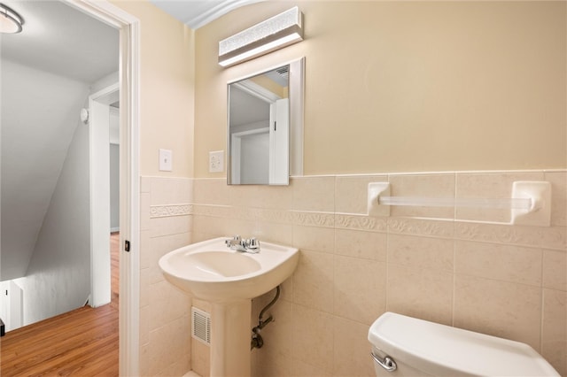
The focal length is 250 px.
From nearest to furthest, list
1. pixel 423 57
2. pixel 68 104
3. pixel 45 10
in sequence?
pixel 423 57
pixel 45 10
pixel 68 104

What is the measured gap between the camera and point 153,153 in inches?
55.1

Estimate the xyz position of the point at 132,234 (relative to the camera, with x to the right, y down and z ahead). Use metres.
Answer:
(-0.79, 0.24, 1.30)

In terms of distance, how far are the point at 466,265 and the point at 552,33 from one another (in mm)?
759

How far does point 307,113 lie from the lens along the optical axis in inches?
46.6

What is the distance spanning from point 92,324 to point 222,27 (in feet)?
8.37

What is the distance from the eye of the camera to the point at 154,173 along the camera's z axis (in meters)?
1.40

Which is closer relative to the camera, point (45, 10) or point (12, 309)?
point (45, 10)

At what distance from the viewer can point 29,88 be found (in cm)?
206

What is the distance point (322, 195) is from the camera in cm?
114

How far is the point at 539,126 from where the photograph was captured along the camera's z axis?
2.48 feet

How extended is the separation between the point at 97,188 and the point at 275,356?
2.19 m

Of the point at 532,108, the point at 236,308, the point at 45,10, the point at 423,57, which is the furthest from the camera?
the point at 45,10

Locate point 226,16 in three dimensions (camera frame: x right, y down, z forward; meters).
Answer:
(-0.34, -1.03, 1.48)

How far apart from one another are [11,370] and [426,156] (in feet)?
8.79

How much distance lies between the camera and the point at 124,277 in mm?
1308

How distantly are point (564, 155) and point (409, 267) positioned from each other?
1.86ft

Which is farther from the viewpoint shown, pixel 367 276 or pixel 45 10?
pixel 45 10

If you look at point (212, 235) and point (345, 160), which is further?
point (212, 235)

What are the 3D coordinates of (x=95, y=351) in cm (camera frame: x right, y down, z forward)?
(-134, 117, 177)

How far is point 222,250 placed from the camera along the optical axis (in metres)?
1.26

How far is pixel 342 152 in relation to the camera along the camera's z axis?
1092mm

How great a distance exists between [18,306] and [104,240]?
8.96 ft
